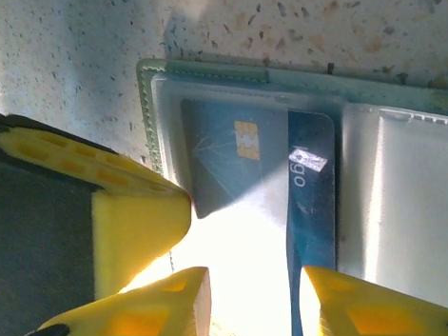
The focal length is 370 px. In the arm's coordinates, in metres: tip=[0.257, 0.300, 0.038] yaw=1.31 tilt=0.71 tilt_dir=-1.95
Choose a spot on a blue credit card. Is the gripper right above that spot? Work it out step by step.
Blue credit card: pixel (310, 190)
Going straight down, the gripper lands at: (303, 244)
Gap right in the image ≈ 0.001 m
Gap up in the image ≈ 0.018 m
Image right, in the arm's axes = (cos(yaw), sin(yaw)) = (cos(1.31), sin(1.31)) = (0.258, 0.966)
Image up, in the arm's axes = (-sin(yaw), cos(yaw)) = (-0.966, 0.258)
Move = gap right * image right + gap up * image up = 0.001 * (0.258, 0.966) + 0.018 * (-0.966, 0.258) = (-0.017, 0.006) m
Target = tip + move = (0.257, 0.300) + (-0.017, 0.006) = (0.240, 0.306) m
Distance to move = sqrt((-0.017)^2 + 0.006^2) = 0.018 m
Lined up (within 0.02 m)? 0.018 < 0.02, so yes
